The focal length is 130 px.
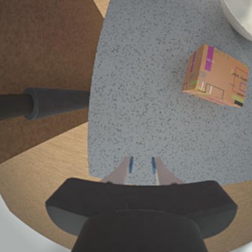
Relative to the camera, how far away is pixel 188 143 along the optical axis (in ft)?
0.83

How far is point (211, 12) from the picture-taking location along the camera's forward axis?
167mm

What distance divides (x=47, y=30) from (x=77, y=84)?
0.36 m

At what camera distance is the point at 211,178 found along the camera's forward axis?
26.3 centimetres

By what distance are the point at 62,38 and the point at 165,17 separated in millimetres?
449

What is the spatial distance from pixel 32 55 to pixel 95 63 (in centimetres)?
27.9

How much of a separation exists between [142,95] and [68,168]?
1494mm

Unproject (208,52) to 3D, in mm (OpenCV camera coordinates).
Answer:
(120, -107, 138)

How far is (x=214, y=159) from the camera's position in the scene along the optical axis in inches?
9.84

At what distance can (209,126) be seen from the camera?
0.774 feet

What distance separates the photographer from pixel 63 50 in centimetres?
45.3

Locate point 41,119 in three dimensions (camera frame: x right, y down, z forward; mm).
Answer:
(-337, -15, 432)

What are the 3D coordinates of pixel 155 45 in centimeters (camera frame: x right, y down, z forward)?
(5.6, -16.2, 21.6)

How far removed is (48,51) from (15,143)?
34.6 cm

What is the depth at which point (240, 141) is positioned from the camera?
229 millimetres

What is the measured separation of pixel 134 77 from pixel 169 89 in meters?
0.07

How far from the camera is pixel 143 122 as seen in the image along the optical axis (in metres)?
0.26

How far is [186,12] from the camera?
0.596 ft
